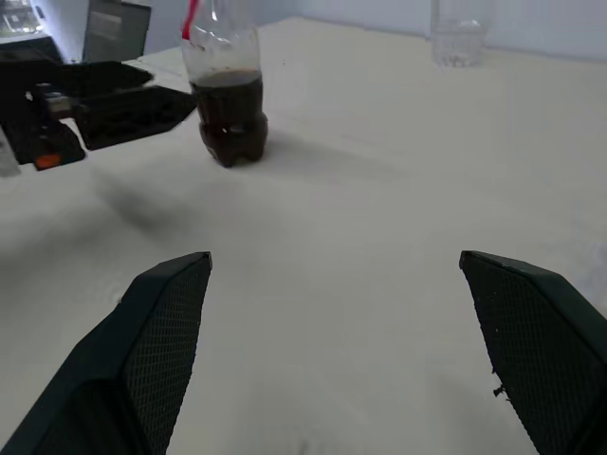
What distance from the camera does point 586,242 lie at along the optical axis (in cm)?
24.0

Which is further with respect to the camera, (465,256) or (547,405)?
(465,256)

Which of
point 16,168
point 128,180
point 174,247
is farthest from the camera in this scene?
point 128,180

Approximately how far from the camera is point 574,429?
62 millimetres

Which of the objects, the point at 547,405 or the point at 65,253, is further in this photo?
the point at 65,253

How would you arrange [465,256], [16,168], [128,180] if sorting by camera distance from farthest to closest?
[128,180], [16,168], [465,256]

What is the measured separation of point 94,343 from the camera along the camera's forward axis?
6.1cm

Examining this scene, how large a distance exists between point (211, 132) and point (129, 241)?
114 mm

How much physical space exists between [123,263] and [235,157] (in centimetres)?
13.5

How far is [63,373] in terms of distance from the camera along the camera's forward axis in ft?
0.188

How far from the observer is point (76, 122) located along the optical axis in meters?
0.205

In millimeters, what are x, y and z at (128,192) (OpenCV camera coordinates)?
(-145, -30, 317)

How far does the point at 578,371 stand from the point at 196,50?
0.306 metres

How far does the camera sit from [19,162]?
20.4 centimetres

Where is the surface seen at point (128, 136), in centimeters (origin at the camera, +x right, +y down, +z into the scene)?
(-10.2, -5.5, 22.3)

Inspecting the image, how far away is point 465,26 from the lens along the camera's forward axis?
1.574 ft

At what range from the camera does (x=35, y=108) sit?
20.6 cm

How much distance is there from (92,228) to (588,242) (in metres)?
0.348

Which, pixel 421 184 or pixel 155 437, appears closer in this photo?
pixel 155 437

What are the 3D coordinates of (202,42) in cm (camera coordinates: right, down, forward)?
(-7.4, -14.2, 28.5)

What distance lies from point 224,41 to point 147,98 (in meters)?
0.097

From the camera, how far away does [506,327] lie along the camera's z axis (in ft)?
0.267

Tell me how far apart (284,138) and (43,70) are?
0.211 m
